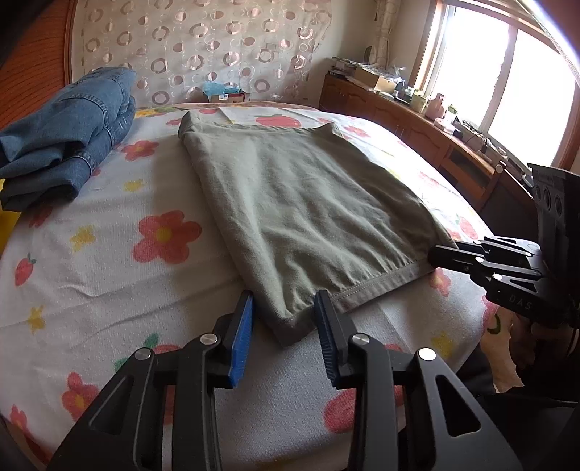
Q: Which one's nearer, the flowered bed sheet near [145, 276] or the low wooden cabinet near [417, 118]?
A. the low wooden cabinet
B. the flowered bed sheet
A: B
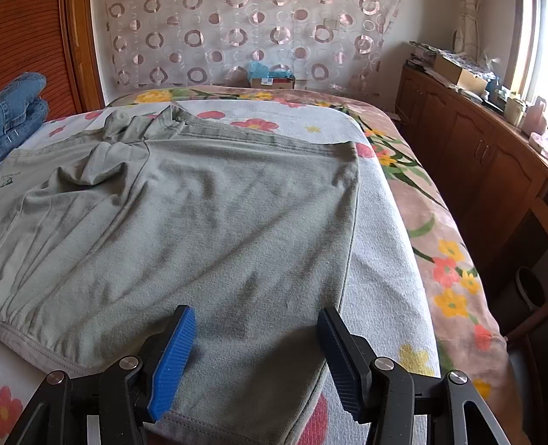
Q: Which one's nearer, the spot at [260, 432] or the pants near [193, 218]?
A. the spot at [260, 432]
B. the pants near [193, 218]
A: A
